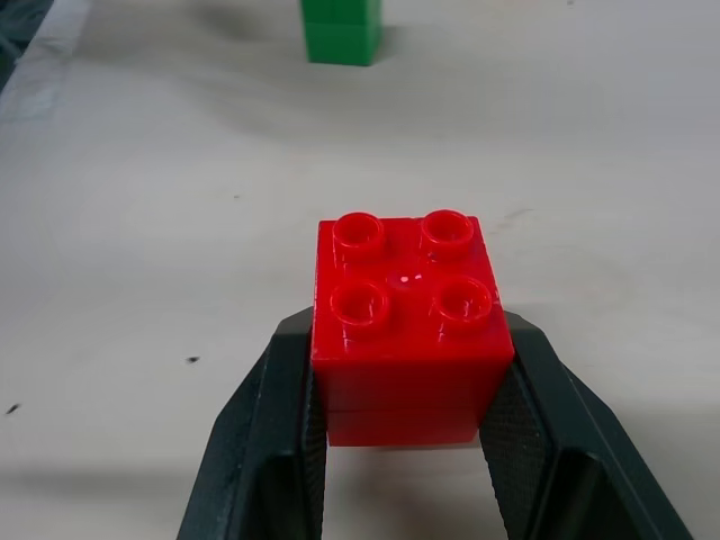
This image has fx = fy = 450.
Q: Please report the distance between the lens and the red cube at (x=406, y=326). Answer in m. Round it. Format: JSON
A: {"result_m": 0.07}
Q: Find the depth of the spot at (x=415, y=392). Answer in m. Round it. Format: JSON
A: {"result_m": 0.07}
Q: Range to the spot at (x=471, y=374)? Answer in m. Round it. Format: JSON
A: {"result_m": 0.07}
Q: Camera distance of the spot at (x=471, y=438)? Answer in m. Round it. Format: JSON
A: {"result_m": 0.09}
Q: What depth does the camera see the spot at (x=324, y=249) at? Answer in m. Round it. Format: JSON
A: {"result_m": 0.08}
